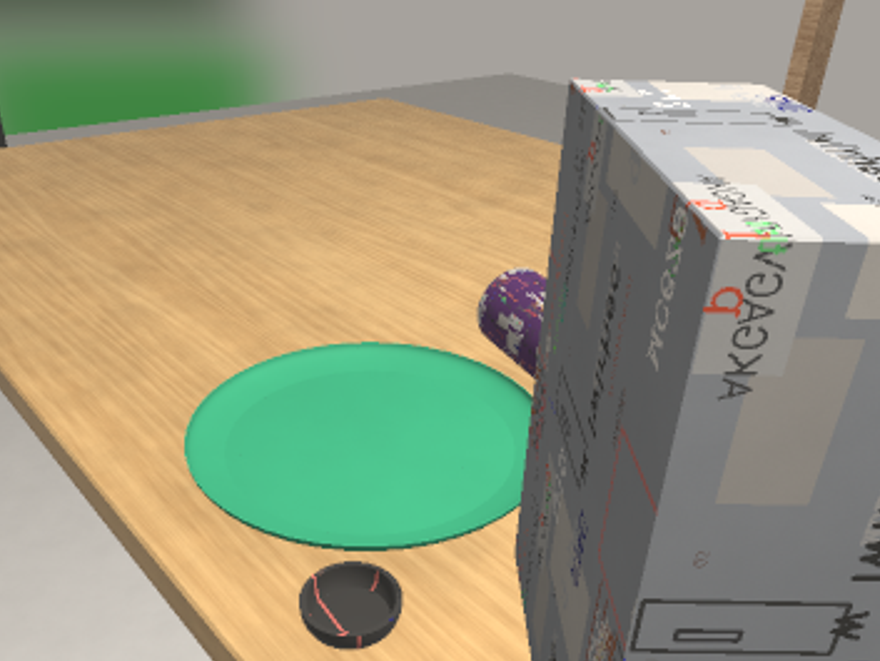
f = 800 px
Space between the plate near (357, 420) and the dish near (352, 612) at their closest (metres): 0.01 metres
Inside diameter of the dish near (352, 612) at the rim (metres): 0.04 metres
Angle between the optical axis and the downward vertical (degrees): 64 deg
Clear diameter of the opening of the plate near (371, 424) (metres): 0.23 metres
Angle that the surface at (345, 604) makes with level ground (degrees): 0 deg
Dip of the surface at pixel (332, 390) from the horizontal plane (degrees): 0 deg
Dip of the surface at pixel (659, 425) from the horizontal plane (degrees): 90 deg
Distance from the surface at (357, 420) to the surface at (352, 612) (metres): 0.18 metres
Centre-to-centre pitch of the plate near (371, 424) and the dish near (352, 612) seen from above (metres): 0.15 metres
